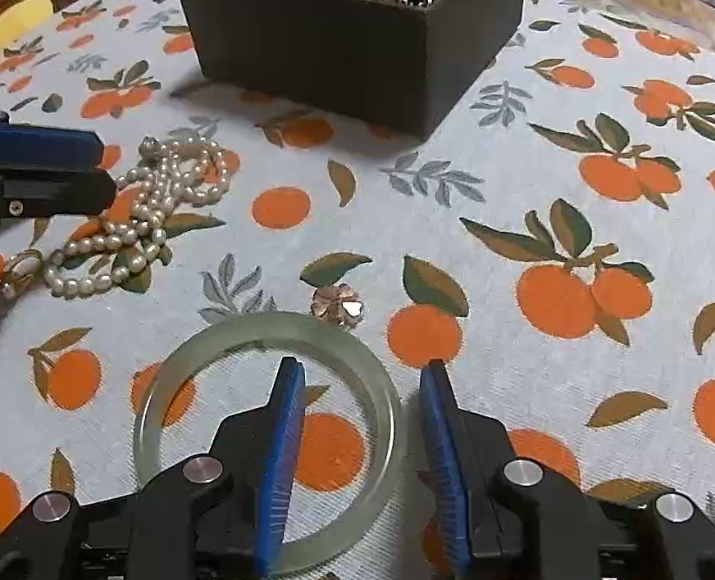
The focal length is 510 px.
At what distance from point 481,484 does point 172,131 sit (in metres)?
0.198

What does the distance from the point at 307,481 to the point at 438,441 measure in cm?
4.1

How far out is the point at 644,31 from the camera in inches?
9.51

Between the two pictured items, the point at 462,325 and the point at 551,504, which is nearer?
the point at 551,504

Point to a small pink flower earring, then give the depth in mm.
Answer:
(337, 310), 149 mm

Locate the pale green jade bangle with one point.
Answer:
(385, 425)

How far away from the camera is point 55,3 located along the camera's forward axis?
720 millimetres

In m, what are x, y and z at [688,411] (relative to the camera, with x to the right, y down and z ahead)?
(0.094, 0.037, 0.119)

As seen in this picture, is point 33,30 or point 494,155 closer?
point 494,155

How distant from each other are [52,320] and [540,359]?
15.9cm

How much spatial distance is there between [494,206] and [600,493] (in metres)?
0.102

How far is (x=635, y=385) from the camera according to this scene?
126 mm

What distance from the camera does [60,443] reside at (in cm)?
12.8

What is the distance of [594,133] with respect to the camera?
189 millimetres

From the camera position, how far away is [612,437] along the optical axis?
11.9cm

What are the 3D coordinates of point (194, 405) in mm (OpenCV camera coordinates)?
(-45, 33, 134)

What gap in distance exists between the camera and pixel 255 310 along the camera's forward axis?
0.497 ft

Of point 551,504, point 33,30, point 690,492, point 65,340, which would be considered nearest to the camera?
point 551,504

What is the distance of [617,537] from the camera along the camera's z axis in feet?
0.224
